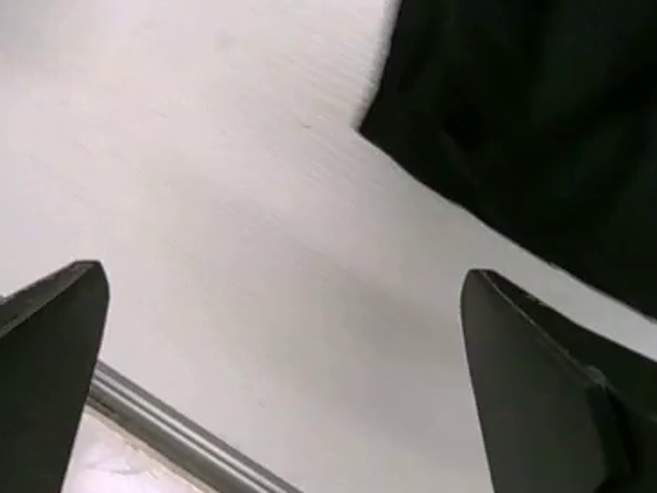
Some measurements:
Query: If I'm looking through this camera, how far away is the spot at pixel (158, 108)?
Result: Roughly 34.4 cm from the viewpoint.
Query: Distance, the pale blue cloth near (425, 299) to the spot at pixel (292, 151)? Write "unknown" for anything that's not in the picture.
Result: unknown
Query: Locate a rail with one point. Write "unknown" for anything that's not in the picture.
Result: (242, 475)
